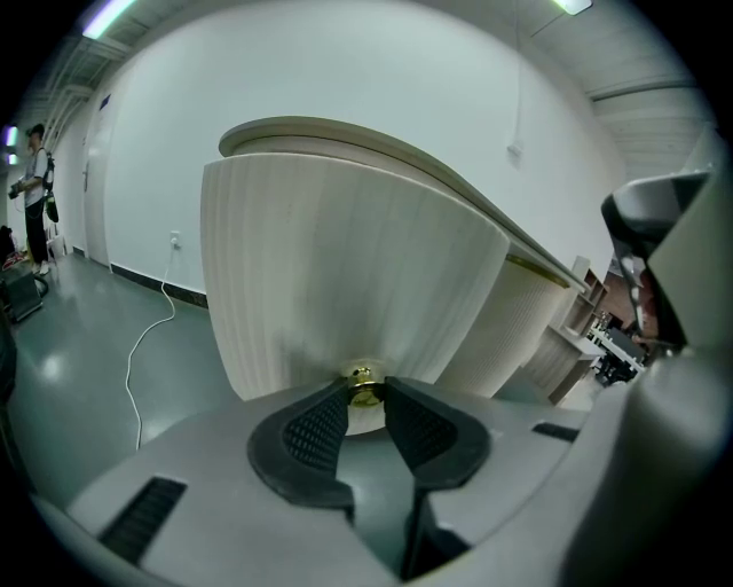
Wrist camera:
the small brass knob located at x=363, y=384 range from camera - 10.1cm
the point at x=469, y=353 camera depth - 64.0cm
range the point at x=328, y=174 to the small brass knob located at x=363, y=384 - 12.1cm
